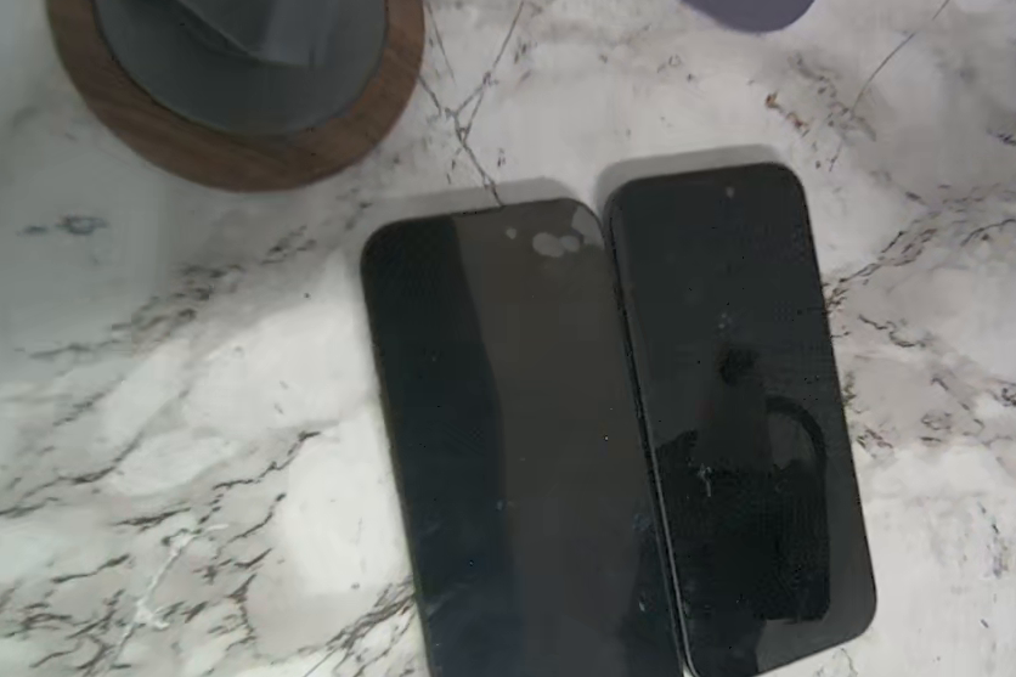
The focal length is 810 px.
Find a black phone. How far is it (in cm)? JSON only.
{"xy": [490, 289], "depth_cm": 23.0}
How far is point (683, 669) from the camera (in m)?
0.24
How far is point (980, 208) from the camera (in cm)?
31.0
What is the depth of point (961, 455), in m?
0.29
